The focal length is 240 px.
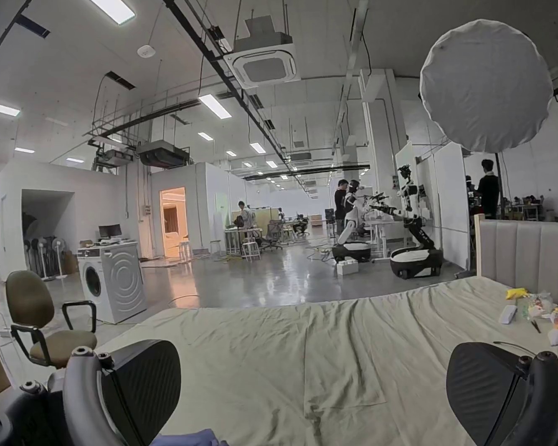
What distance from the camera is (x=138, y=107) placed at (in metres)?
6.287

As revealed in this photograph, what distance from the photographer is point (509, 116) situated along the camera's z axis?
81.0 cm

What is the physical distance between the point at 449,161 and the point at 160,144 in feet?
22.878

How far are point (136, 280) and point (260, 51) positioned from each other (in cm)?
333.9

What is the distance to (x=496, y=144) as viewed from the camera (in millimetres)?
973

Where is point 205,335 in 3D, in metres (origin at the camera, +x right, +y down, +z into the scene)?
(-0.335, 0.486, 0.949)

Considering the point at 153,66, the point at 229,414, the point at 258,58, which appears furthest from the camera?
the point at 153,66

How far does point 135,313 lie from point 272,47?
376.8cm

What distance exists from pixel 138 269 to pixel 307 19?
5539 mm

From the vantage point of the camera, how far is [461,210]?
2414mm

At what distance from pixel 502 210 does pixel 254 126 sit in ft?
24.006

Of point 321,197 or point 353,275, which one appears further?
point 321,197

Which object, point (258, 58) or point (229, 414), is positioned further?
point (258, 58)

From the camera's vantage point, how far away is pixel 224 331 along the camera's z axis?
97.9 centimetres

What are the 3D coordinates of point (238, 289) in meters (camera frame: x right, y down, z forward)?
(-0.632, 1.000, 3.492)

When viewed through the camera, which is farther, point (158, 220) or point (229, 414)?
point (158, 220)

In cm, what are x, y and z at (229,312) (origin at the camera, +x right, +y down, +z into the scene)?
(-27.6, 47.7, 121.1)

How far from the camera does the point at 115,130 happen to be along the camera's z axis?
199.12 inches

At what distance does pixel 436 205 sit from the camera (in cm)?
327.5

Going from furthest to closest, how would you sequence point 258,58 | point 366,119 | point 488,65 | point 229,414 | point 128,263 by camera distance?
point 366,119, point 258,58, point 128,263, point 488,65, point 229,414

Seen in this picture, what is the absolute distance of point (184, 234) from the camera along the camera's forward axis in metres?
7.422

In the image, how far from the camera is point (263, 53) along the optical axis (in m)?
2.804

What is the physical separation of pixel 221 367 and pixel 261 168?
26.305ft
